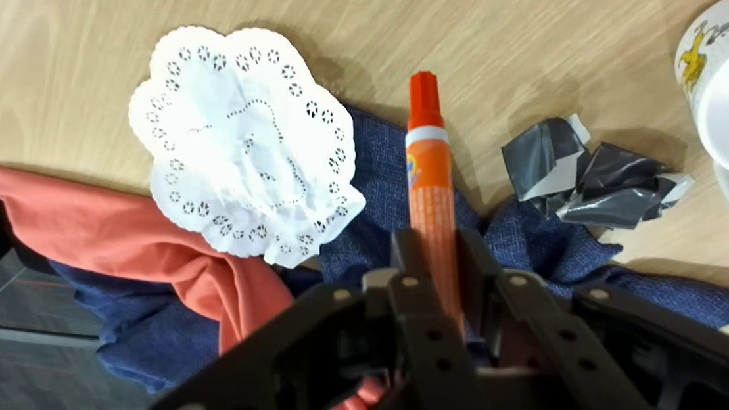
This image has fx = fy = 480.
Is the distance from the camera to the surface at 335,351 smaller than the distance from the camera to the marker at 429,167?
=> Yes.
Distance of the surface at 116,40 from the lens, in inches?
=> Around 16.2 inches.
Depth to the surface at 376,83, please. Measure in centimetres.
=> Roughly 38.3 centimetres from the viewpoint.
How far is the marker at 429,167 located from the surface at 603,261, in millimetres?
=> They're about 290 millimetres apart.
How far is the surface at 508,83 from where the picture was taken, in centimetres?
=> About 36.4 centimetres.
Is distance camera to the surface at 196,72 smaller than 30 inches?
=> Yes.
